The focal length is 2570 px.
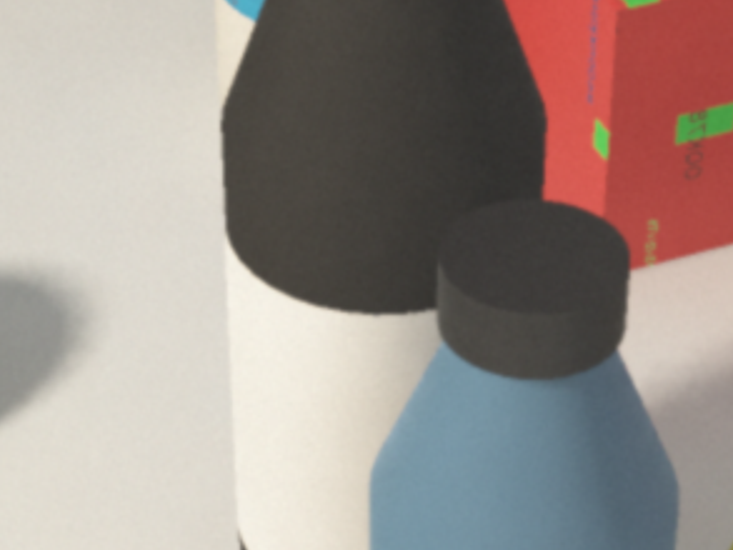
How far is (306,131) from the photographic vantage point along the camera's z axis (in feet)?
1.469

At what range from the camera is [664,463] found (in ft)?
1.393

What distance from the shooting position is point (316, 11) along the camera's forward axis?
44.2cm

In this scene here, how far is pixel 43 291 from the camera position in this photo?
657 mm

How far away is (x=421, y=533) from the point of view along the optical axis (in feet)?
1.362
